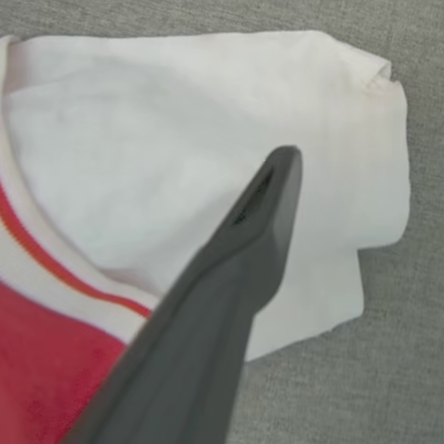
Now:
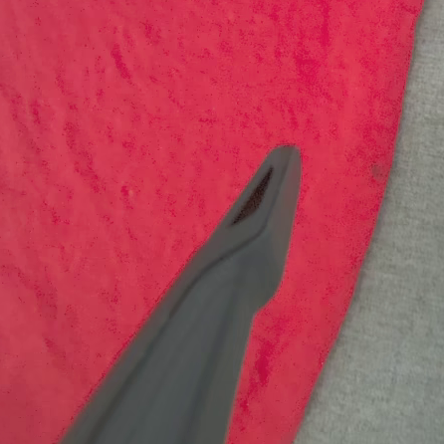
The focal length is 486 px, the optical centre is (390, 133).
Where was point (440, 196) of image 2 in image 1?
out of view
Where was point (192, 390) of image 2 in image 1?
on the gripper
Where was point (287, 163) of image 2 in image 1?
on the gripper
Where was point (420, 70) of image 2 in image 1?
out of view
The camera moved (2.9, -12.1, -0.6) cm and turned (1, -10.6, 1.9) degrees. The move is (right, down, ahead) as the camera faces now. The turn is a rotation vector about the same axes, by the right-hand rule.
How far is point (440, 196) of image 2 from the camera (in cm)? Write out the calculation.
Match in image 1: out of view, so can't triangulate
Depth by eye ≈ 18.2 cm
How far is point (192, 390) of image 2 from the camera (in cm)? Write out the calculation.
Match in image 1: it moves with the camera, so can't triangulate
Depth by eye ≈ 6.1 cm
